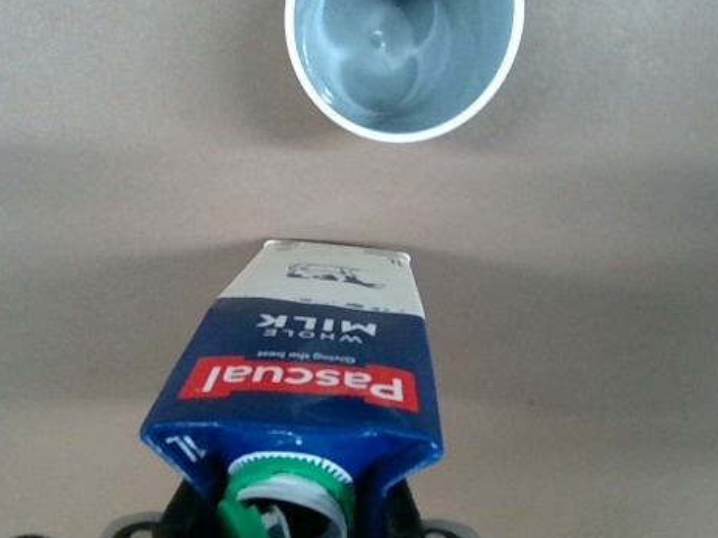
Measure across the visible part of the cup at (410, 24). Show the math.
Real span ≈ 8.1 cm
Endpoints: (284, 24), (523, 24)
Span in the image = 523 - 284 = 239 px
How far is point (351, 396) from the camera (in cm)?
14.2
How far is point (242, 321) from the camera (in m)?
0.182
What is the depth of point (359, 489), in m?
0.136
